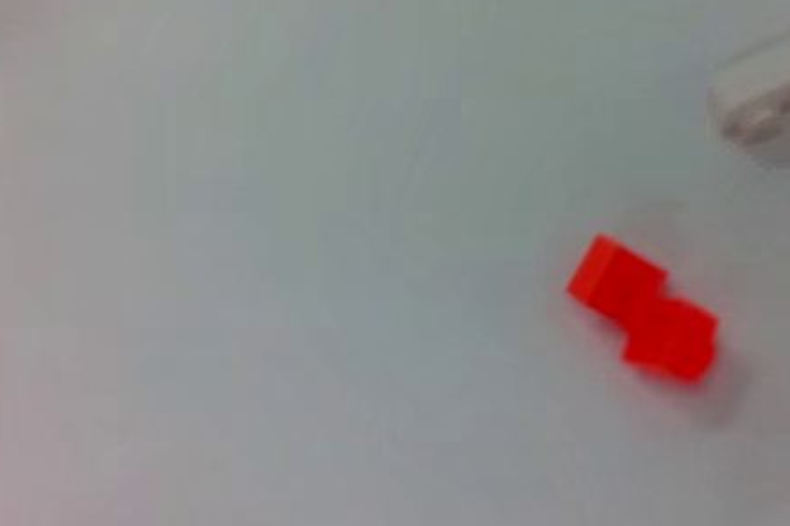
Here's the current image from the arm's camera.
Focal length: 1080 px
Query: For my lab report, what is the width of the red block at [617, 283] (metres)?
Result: 0.019 metres.
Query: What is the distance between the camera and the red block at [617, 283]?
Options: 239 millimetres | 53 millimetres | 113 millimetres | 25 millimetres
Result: 239 millimetres
